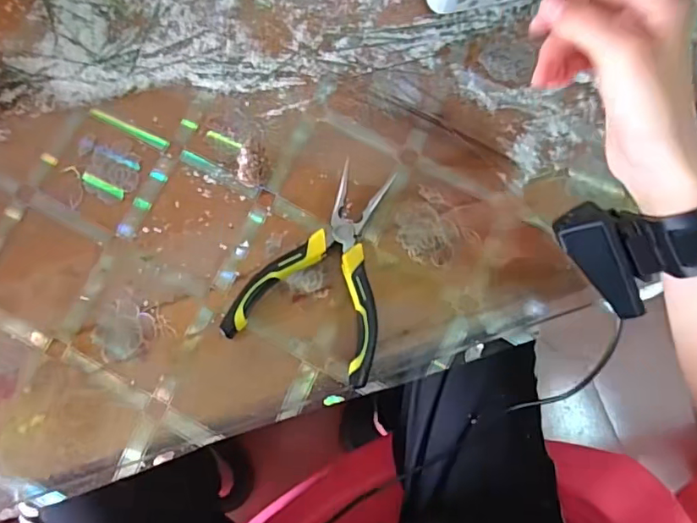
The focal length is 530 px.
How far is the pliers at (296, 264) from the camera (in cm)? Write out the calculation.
Edge pixels: (223, 333), (394, 175)
Real span across the view ~ 16.3 cm
Apparent span = sqrt((394 - 223)**2 + (333 - 175)**2) = 233 px
Distance from the camera = focal length * real span / apparent span = 530 * 16.3 / 233 = 37.1 cm
